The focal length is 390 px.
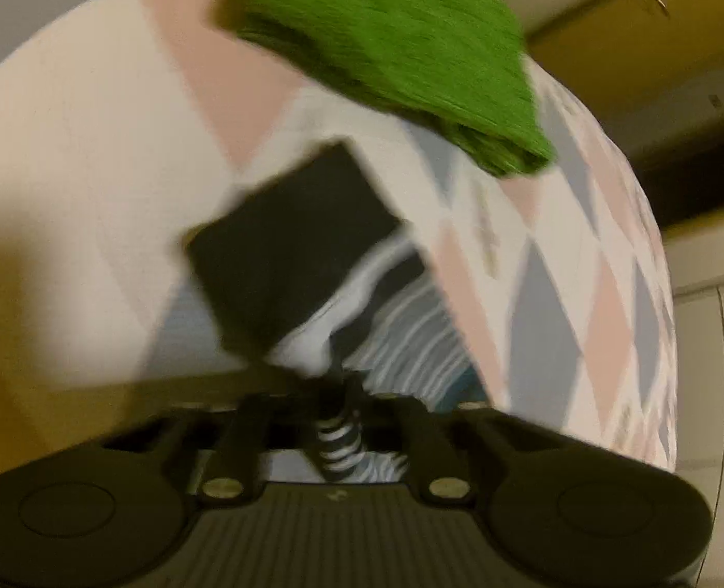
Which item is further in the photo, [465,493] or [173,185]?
[173,185]

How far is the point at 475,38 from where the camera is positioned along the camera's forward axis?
0.727 feet

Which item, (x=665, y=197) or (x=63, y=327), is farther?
(x=665, y=197)

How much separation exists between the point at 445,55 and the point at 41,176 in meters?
0.226

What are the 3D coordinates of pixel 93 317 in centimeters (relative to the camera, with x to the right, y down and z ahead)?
(-9.1, 0.9, 10.8)

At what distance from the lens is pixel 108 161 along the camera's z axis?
0.117 m

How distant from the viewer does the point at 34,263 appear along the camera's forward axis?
0.096m

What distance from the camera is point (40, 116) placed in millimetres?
98

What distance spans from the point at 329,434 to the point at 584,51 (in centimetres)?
197.7

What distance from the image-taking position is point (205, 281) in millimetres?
137

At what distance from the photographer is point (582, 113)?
55.1 cm

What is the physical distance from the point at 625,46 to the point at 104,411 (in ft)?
6.950

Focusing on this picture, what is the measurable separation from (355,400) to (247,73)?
0.522 ft

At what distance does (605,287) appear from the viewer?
39.9 cm

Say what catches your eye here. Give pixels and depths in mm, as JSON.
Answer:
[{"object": "folded green garment", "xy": [407, 53], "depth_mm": 185}]

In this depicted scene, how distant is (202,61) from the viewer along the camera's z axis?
147 mm

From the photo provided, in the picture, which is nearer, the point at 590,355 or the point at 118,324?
the point at 118,324

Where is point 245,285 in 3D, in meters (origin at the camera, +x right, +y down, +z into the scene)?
(-0.045, -0.003, 0.143)
